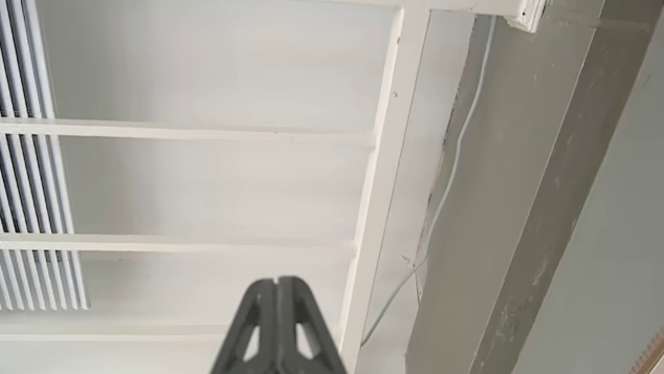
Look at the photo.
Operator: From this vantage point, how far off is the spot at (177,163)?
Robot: Looks like 103.9 cm.
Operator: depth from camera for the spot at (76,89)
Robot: 94.4 cm from the camera.
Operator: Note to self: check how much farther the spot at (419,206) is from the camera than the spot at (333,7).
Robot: The gap is 18.3 cm.
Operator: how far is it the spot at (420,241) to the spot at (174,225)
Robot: Looks like 54.0 cm.
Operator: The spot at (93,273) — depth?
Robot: Maybe 110.6 cm.
